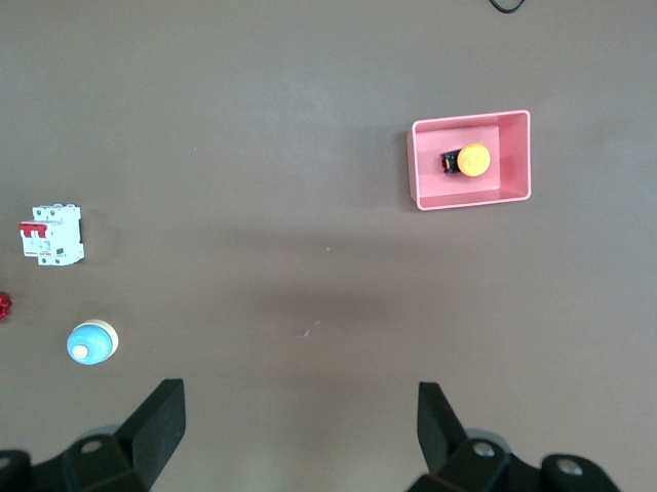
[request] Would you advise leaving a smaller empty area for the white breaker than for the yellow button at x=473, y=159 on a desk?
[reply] no
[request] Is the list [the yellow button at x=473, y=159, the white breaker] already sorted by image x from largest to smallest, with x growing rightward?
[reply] yes
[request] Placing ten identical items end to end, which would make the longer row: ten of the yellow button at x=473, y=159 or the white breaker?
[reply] the white breaker
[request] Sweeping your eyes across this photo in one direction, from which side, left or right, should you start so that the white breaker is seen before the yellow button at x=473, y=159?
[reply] left
